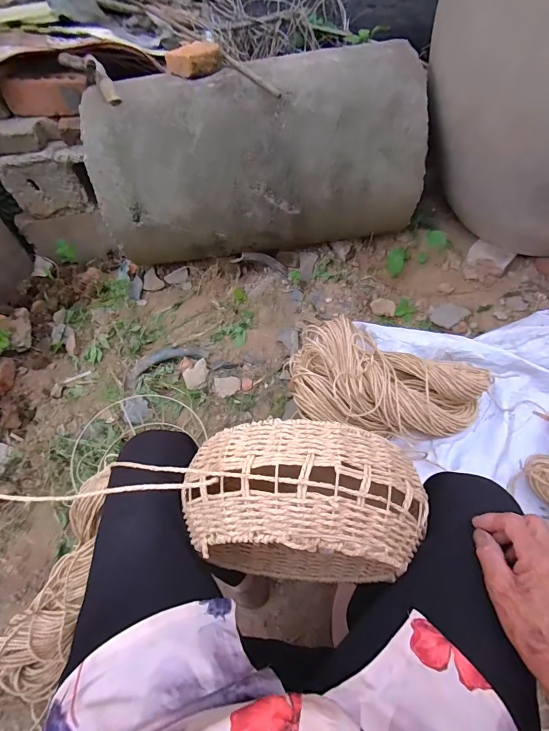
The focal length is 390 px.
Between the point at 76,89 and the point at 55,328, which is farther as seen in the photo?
the point at 55,328

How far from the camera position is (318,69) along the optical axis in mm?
986

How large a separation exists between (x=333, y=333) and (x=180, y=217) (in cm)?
52.7

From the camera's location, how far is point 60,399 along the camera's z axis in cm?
109.3

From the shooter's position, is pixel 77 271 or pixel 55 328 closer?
pixel 55 328

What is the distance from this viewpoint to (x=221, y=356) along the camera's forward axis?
44.13 inches

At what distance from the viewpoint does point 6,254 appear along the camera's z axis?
4.147ft

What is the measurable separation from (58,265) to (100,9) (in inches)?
31.88

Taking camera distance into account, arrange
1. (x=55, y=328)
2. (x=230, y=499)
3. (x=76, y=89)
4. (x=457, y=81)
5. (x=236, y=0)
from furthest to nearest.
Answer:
(x=236, y=0), (x=55, y=328), (x=76, y=89), (x=457, y=81), (x=230, y=499)

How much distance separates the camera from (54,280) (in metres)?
1.330

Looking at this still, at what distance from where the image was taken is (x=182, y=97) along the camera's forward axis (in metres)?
0.973

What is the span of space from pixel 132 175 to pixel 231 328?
485mm

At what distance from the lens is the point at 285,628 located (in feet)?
2.474

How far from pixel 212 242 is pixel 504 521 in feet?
3.328

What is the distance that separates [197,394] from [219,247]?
0.464m

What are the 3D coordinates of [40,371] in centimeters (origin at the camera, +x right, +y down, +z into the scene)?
(-70.8, 1.8, 116.5)

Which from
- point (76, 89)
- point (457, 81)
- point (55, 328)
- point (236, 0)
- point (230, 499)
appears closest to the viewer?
point (230, 499)

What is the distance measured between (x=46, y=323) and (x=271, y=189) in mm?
836

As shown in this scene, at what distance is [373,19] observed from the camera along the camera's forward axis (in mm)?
1420

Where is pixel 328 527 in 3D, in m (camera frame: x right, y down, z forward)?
(0.051, 0.154, 0.366)

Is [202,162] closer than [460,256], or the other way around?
[202,162]

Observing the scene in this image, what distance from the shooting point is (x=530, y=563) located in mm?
339

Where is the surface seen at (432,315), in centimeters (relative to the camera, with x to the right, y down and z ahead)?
(48.3, -15.4, 118.1)
